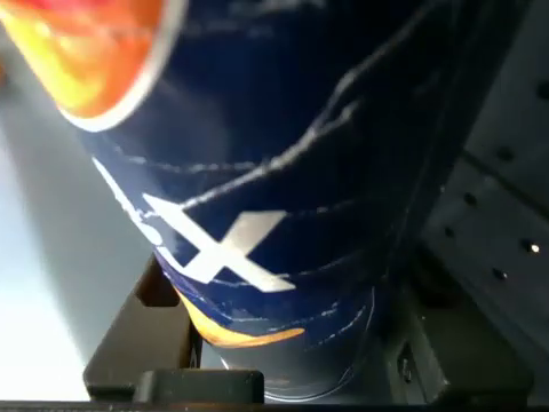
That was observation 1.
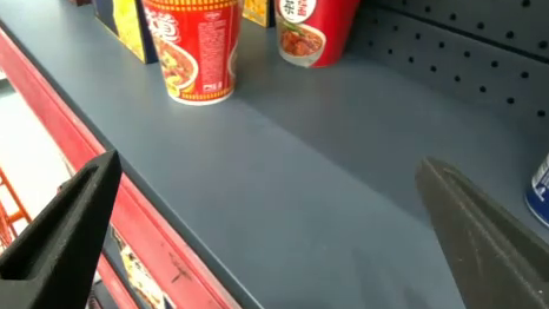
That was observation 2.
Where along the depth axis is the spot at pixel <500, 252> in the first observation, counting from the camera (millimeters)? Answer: 154
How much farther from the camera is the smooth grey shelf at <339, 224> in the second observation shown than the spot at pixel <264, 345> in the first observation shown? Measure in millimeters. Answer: 188
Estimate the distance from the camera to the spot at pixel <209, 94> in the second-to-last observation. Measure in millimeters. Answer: 35
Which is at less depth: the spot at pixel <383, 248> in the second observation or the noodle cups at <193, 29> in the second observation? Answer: spot at pixel <383, 248> in the second observation
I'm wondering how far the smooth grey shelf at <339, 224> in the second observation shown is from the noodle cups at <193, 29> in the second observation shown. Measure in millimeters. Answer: 192
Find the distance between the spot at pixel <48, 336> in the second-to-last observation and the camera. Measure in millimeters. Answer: 189
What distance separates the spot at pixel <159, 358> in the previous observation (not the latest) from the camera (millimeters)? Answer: 74
